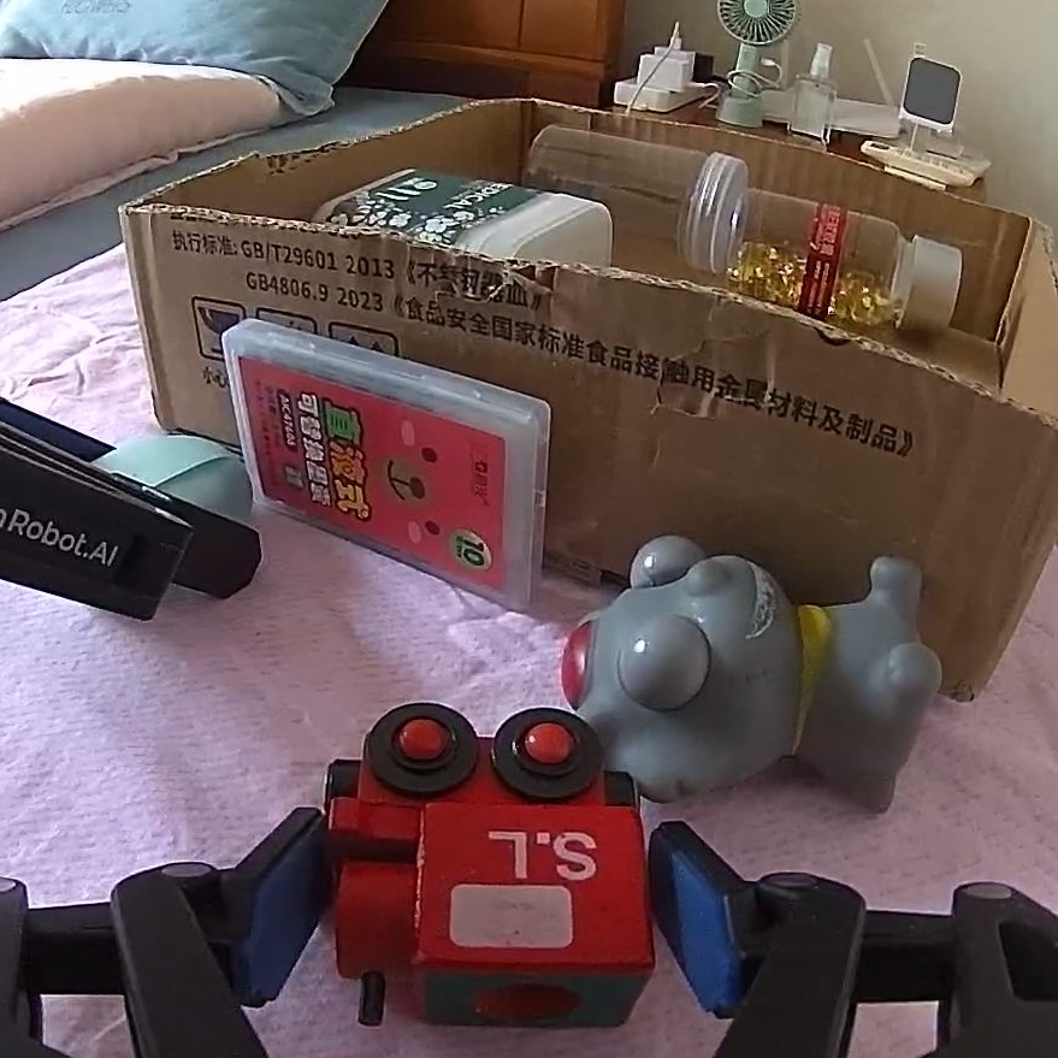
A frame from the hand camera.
Prompt: If I want to set a napkin beside the grey toy dog on the side facing the red toy block engine, which side of the grey toy dog is that in the image, left or right?
[A] left [B] right
Response: A

Prompt: If I nudge the red toy block engine away from the grey toy dog, which way does it travel in the photo, left or right?
[A] left [B] right
Response: A

Prompt: Would the part of the cardboard box located at 746,429 survive a crop that discards the right half of the image?
[A] yes [B] no
Response: B

Prompt: Suppose the image is mirrored so that its top and bottom trade places. Is the cardboard box located at 746,429 then on the left or right side?
[A] left [B] right
Response: B

